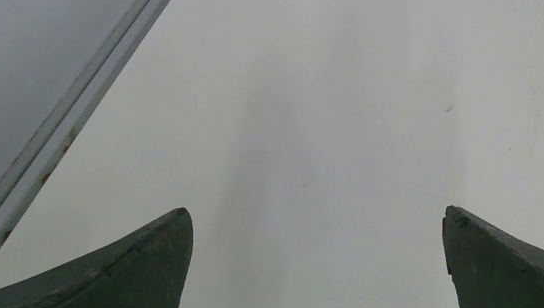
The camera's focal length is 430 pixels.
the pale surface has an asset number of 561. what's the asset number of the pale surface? the pale surface's asset number is 561.
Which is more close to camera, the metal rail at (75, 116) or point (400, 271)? Point (400, 271)
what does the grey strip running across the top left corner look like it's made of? metal, with some rusty spots
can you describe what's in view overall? it's mostly a plain, pale surface with a few small marks and soft shadows on it. a grey strip with some rusty spots cuts across the top left corner, and two dark gripper fingers poke in from the bottom corners.
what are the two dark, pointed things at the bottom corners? they look like the fingers of the gripper holding the camera.
